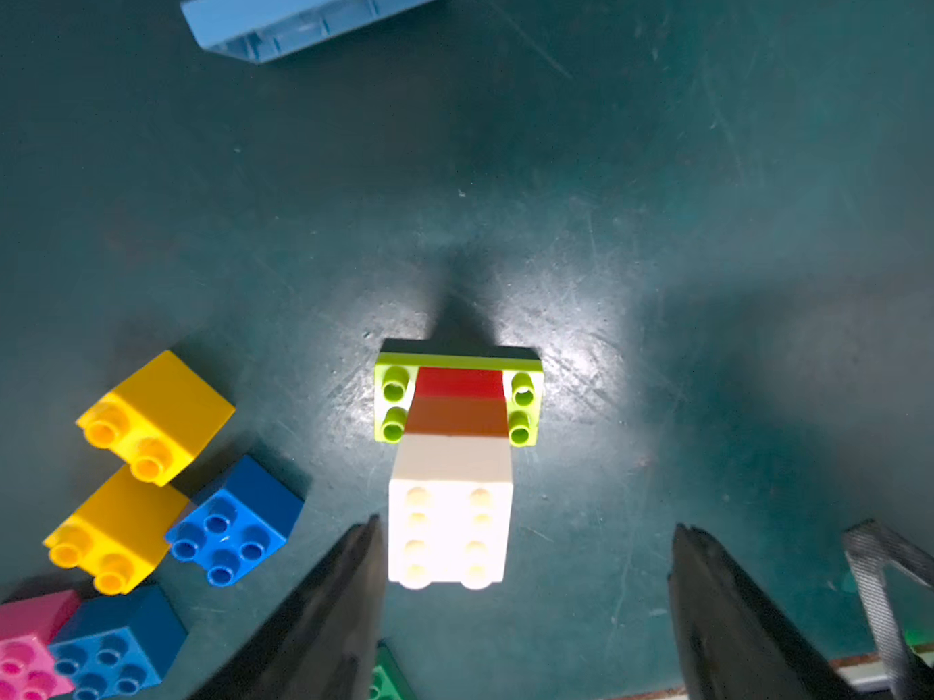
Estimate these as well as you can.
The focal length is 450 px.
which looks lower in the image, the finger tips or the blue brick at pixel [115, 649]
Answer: the blue brick at pixel [115, 649]
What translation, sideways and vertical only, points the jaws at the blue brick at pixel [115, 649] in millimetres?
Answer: 163 to the left; 108 down
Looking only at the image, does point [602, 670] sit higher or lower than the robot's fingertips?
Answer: lower
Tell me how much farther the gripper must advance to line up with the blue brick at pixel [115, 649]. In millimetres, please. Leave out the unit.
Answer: 39
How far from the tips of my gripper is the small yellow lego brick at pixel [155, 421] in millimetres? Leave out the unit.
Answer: 133
